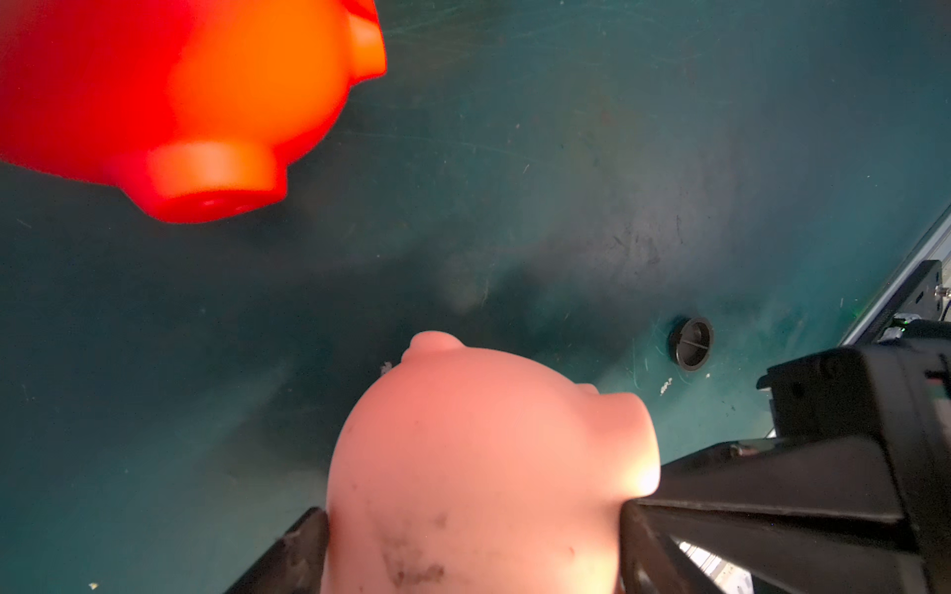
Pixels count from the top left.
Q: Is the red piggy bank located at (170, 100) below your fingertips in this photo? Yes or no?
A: No.
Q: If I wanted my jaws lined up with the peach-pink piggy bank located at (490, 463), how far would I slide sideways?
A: I need to move sideways to line up with the peach-pink piggy bank located at (490, 463), and the move is 4mm to the right.
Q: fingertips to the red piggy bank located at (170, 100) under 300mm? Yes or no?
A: yes
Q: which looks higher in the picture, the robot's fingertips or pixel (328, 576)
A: The robot's fingertips are higher in the picture.
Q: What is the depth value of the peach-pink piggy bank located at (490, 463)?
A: The peach-pink piggy bank located at (490, 463) appears at a camera distance of 79mm.
